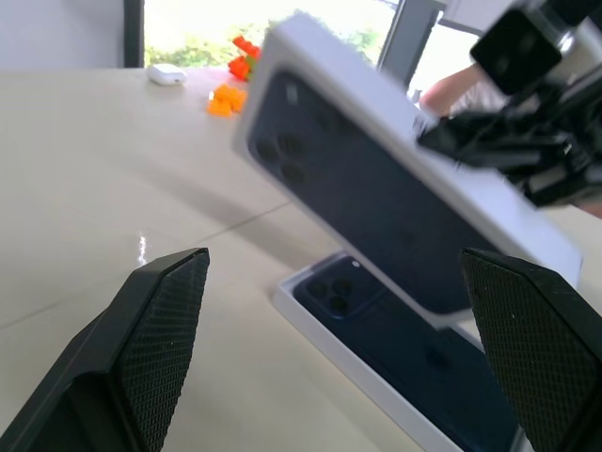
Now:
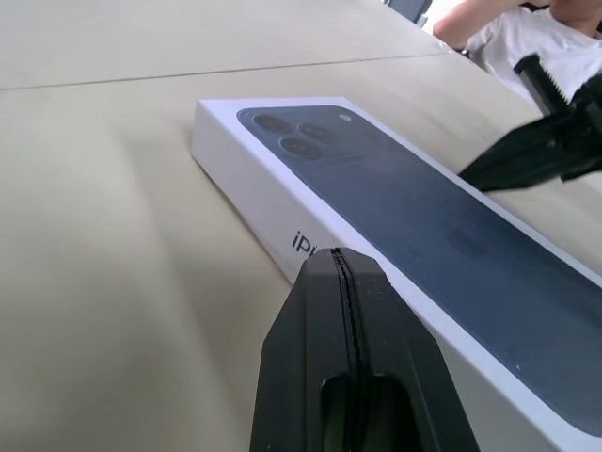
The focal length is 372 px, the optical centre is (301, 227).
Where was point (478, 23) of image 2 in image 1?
[456, 93]
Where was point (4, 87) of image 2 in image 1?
[177, 247]
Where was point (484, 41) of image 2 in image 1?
[465, 106]
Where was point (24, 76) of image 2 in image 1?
[183, 239]
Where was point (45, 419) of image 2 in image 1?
[250, 402]
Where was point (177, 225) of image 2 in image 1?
[278, 311]
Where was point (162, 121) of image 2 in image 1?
[253, 250]
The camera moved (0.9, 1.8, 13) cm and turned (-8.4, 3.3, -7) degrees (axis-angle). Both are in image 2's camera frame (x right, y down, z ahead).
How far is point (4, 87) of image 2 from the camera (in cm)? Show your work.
In image 1: (177, 247)
Lens distortion: too large to triangulate
Depth ≈ 14.4 cm
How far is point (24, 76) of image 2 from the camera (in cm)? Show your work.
In image 1: (183, 239)
Lens distortion: small
Without the rotation = (183, 239) rotated by (8.4, -3.3, 7) degrees = (161, 168)
Disparity in x = 161 − 24 = 137 px
Pixels from centre = 161 − 301 = -140 px
Depth = (focal length × move right − pixels from centre × move ahead) ÷ disparity = (372 × 0.9 − (-140) × 13) ÷ 137 = (334.8 − (-1820)) ÷ 137 = 2154.8 ÷ 137 = 15.7 cm
